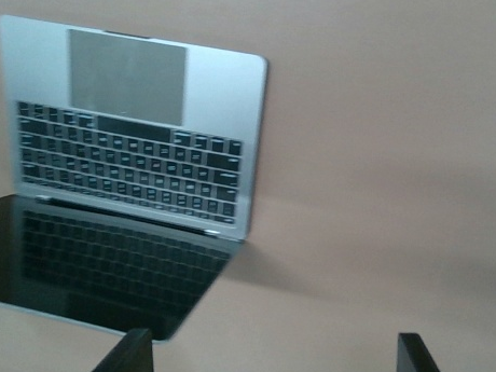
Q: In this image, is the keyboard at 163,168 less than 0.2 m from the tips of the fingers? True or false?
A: False
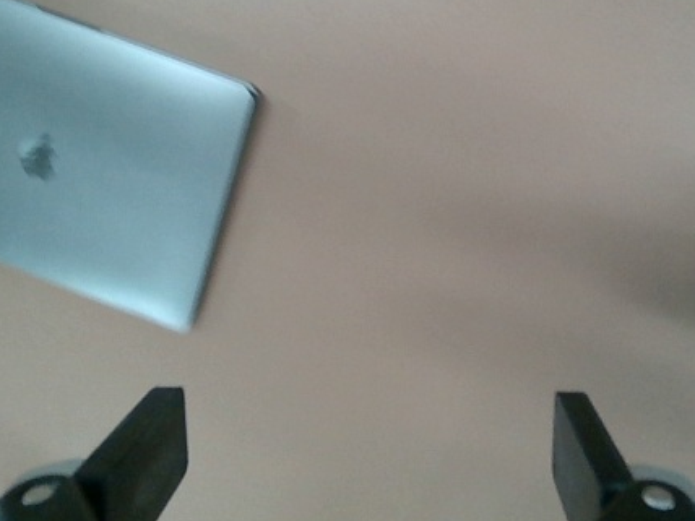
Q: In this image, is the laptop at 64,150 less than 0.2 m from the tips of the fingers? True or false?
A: False
